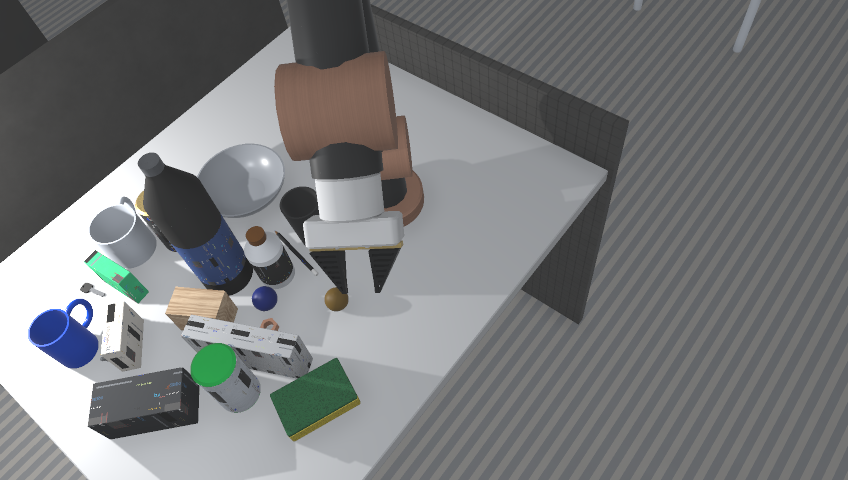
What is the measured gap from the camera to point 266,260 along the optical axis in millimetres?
1049

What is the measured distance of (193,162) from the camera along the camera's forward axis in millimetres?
1301

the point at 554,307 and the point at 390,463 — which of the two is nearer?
the point at 390,463

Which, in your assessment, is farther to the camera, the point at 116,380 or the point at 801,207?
the point at 801,207

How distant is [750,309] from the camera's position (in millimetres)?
1692

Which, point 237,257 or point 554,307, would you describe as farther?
point 554,307

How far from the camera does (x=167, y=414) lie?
37.74 inches

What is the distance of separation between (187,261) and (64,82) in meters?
0.489

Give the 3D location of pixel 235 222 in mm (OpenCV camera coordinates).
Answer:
(-348, -32, 1210)

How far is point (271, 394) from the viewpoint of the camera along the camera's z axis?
38.84 inches

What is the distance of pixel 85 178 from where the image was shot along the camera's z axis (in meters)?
1.371

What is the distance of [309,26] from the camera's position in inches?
25.71

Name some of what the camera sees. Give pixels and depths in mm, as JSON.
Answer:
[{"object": "box", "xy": [144, 403], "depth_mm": 961}, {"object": "mug", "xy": [117, 226], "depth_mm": 1194}]

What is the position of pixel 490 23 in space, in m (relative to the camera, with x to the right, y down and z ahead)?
(0.243, -0.790, 2.389)

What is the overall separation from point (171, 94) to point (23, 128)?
31.5cm

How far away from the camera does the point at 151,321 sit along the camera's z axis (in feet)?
3.652

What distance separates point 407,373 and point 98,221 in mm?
614

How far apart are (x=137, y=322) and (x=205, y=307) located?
0.457ft
